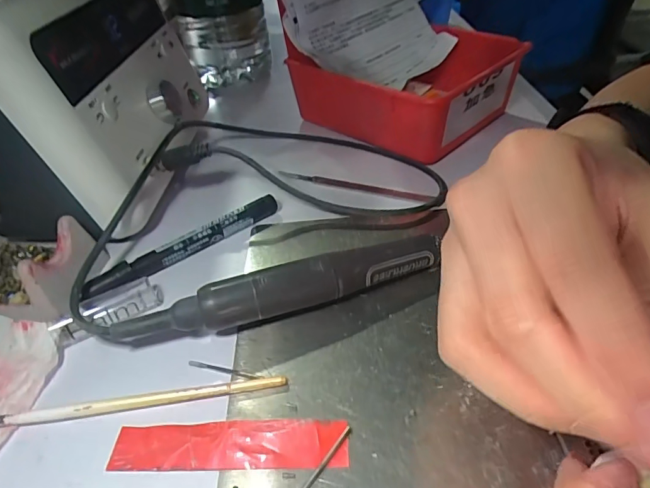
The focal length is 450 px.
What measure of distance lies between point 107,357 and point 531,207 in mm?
232

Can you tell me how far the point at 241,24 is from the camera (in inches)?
20.26

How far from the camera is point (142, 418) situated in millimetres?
223

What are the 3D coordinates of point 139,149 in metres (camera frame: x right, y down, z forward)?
(-0.136, -0.069, 0.331)

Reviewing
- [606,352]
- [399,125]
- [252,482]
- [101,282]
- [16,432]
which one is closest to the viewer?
[606,352]

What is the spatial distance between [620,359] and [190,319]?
197 millimetres

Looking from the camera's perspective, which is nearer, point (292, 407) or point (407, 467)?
point (407, 467)

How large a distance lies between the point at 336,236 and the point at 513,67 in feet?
0.720

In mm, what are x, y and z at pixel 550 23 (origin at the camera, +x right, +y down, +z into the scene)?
(480, -468, 959)

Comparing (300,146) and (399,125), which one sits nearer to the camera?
(399,125)

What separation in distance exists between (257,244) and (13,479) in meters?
0.182

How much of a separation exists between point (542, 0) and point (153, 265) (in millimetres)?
990

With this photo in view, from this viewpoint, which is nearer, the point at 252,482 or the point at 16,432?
the point at 252,482

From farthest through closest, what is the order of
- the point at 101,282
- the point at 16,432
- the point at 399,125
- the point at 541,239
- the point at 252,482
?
the point at 399,125
the point at 101,282
the point at 16,432
the point at 252,482
the point at 541,239

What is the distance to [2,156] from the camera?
27.8 cm

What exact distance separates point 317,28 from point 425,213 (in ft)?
0.702

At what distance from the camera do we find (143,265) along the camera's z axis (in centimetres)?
29.6

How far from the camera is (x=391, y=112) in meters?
0.352

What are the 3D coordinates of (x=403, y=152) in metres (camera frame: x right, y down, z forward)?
(0.066, -0.077, 0.382)

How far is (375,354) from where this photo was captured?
0.240 m

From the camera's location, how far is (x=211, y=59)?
1.761 ft

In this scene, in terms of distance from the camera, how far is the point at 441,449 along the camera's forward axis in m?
0.200

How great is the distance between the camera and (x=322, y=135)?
1.438 feet
